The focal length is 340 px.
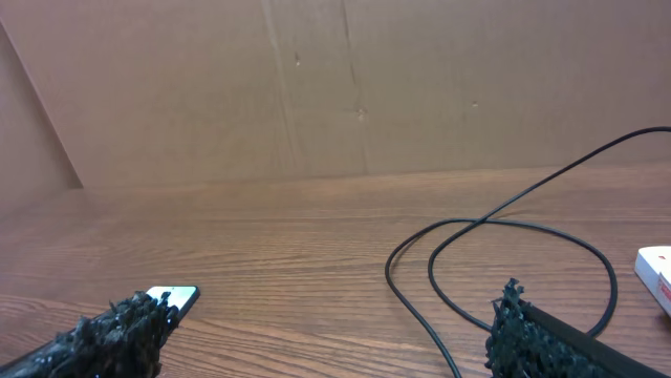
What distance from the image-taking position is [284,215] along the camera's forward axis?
1.869 ft

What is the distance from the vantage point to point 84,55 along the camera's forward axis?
29.49 inches

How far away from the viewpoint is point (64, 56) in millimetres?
766

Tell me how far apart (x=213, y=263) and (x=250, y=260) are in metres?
0.056

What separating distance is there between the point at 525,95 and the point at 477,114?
74 mm

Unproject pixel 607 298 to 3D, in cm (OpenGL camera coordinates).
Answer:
(24.9, -10.1, -30.5)

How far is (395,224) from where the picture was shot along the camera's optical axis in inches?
19.02

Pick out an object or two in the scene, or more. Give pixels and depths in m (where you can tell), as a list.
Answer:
- strip (657, 274)
- cardboard wall (346, 84): 0.602 m
- cable (415, 311)

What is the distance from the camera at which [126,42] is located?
2.308 feet

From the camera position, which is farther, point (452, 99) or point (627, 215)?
point (452, 99)

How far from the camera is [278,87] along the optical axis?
0.643 m

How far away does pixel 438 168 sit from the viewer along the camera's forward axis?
61.5 centimetres

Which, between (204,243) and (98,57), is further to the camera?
(98,57)

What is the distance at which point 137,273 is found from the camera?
48.9cm

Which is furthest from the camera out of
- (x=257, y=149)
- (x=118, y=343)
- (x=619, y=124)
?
(x=257, y=149)

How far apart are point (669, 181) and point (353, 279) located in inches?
17.63

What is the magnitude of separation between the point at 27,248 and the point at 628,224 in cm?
96.4

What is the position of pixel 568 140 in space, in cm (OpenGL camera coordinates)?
(37.3, 7.4, -53.3)
